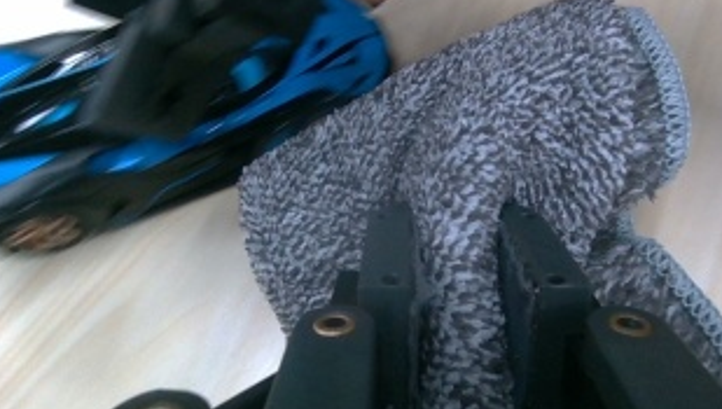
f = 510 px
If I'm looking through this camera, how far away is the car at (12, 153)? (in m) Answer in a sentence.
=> The estimated depth of the car at (12, 153) from the camera is 0.149 m.
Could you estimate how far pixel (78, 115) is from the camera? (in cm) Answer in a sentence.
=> In camera coordinates, pixel (78, 115) has a depth of 15.0 cm.
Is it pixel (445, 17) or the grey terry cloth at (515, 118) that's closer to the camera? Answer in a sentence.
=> Of pixel (445, 17) and the grey terry cloth at (515, 118), the one in front from the camera's view is the grey terry cloth at (515, 118).
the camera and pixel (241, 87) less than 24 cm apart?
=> Yes.
